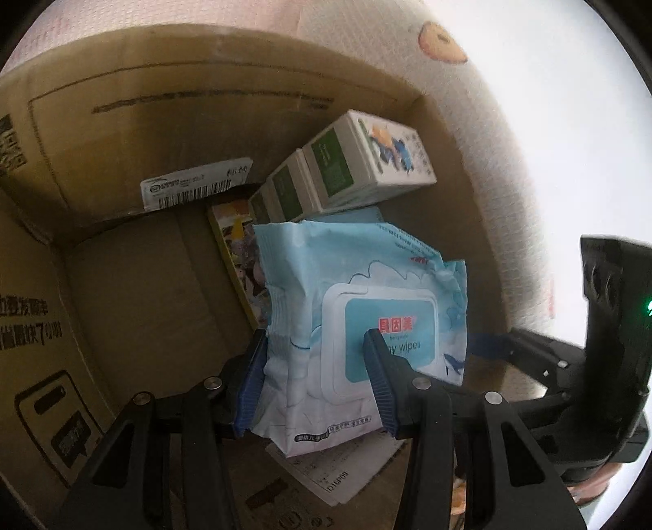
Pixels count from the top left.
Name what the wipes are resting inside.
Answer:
A cardboard box
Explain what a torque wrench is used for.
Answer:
It tightens bolts or nuts to a specific torque.
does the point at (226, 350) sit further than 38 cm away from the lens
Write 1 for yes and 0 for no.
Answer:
0
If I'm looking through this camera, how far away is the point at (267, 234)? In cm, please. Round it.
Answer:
~11 cm.
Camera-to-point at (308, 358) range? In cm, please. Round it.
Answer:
~10 cm.
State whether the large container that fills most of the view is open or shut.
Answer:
Open
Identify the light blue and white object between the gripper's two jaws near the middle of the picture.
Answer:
It is a soft plastic packet of wipes.
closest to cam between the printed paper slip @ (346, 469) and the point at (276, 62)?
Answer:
The point at (276, 62).
